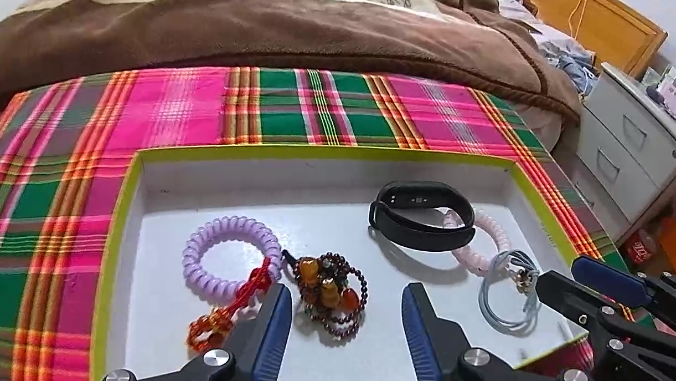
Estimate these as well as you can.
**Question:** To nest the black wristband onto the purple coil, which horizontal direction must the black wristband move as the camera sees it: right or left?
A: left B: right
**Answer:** A

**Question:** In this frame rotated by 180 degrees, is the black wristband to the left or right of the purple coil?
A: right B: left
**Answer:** B

